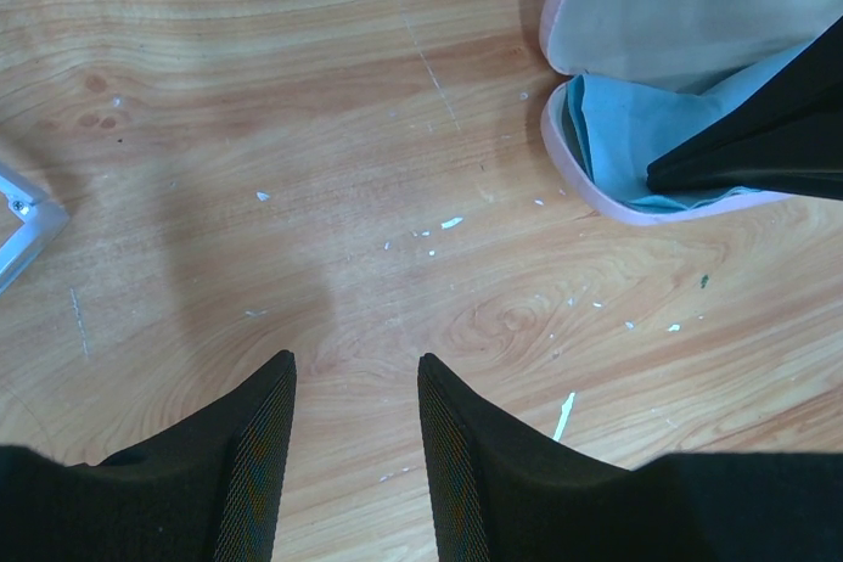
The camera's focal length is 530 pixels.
- the light blue cloth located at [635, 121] along-axis offset from the jaw tips: 3.6 in
- distance from camera to the pale pink oval case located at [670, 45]: 7.7 in
- the light blue cloth side-to-side offset from the fingertips: 4.0 in to the right
- lateral correction for the pale pink oval case: right
